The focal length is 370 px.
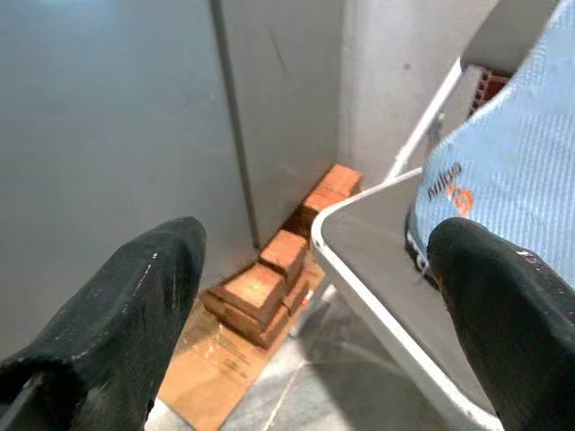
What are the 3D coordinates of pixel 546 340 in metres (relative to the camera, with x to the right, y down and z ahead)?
(0.043, 0.022, 0.060)

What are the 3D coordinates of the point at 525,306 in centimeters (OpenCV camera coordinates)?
(4.3, 1.7, 6.4)

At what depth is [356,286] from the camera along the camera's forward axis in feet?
1.533

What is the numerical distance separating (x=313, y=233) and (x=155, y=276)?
1.566 feet

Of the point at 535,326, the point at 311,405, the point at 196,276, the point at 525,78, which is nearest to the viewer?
the point at 535,326

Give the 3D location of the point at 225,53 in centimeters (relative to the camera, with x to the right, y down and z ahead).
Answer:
(-8.2, -20.9, 47.7)

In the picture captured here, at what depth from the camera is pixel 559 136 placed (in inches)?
15.07

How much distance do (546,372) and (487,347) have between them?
0.016 m

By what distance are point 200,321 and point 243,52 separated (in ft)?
2.119

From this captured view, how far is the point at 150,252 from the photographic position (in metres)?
0.073

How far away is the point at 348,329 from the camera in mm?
854

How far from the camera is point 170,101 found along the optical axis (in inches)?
17.13

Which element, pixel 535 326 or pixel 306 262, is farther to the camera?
pixel 306 262

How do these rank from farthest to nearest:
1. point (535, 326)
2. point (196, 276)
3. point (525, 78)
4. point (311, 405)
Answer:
point (311, 405), point (525, 78), point (196, 276), point (535, 326)

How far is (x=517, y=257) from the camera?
7.3 cm

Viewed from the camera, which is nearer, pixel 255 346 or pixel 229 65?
pixel 229 65

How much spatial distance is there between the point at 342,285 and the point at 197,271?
414 mm

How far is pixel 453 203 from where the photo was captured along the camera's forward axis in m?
0.444

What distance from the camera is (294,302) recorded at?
2.811 feet

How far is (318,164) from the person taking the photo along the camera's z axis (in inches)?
34.72

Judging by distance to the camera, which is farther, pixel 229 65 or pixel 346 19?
pixel 346 19

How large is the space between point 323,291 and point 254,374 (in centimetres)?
24.0

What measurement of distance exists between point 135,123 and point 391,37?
58.1 centimetres
